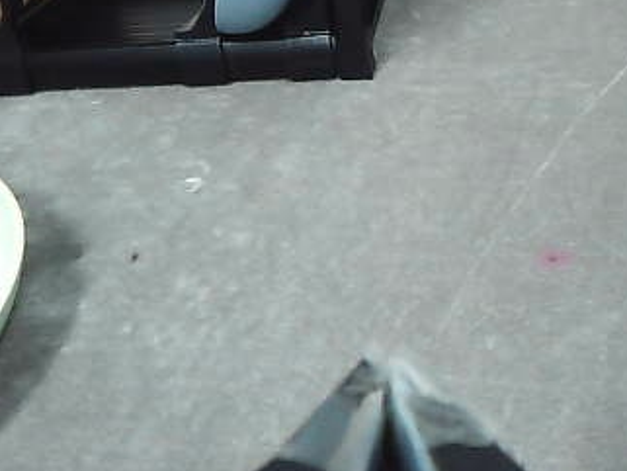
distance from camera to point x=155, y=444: 26.9cm
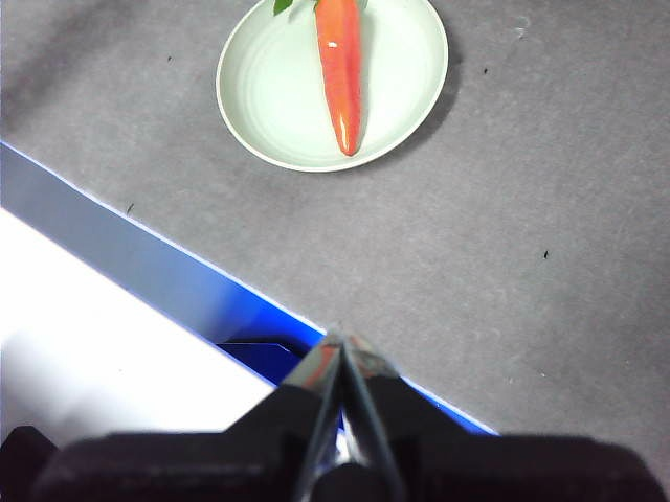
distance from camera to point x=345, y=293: 35.7cm
